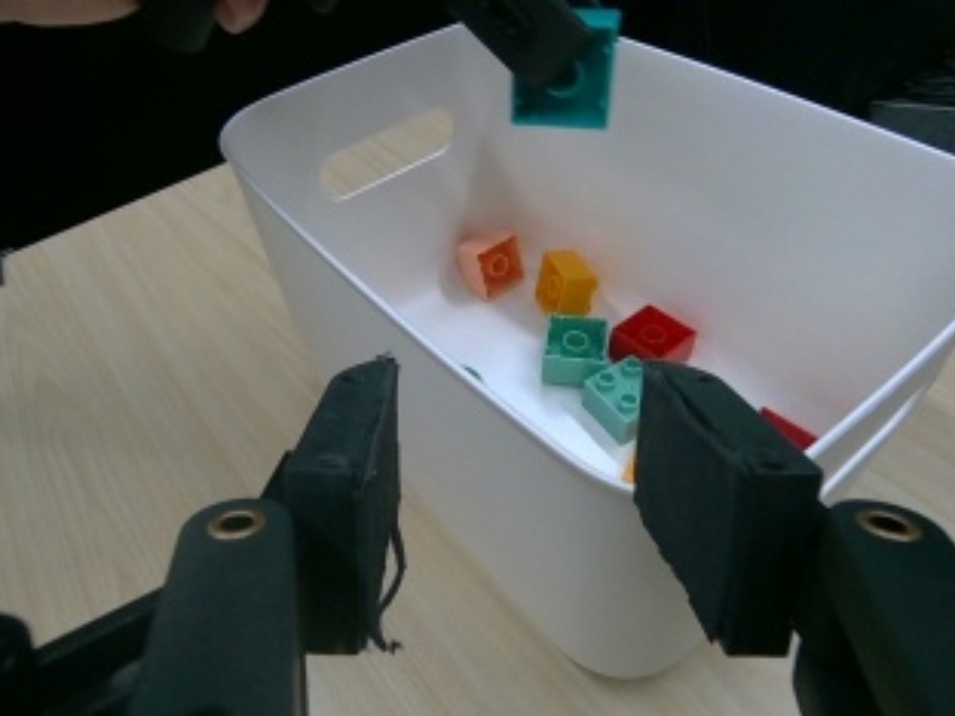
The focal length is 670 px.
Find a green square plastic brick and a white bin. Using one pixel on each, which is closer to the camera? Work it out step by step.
Green square plastic brick: pixel (613, 390), depth ≈ 32.3 cm
White bin: pixel (827, 243), depth ≈ 26.5 cm
Depths: 26.5 < 32.3
Answer: white bin
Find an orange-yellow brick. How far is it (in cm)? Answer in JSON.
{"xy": [567, 279], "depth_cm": 36.3}
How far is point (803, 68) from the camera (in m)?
1.528
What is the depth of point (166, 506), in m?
0.325
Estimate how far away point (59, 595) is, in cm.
29.7
